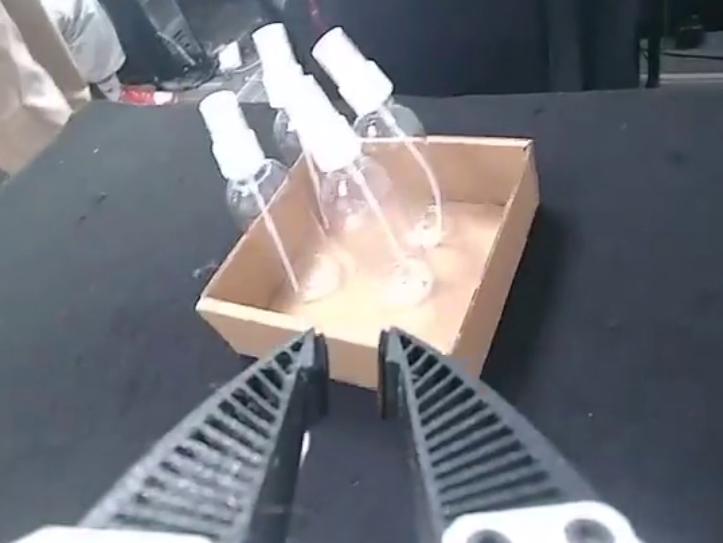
- Determine whether the spot at column 383, row 467 is positioned at a distance of less than 150 mm from the camera.
- No
- camera to the spot at column 206, row 528 distance pls
Answer in millimeters.
- Roughly 83 mm
- How far away does the spot at column 199, row 277 sit from the point where this was shot, in millimeters?
- Roughly 430 mm
- Report the depth value at the spot at column 485, row 332. Answer in millimeters.
- Roughly 301 mm
- What distance is the spot at column 539, row 65 from the camera at, in millimeters?
- Roughly 646 mm
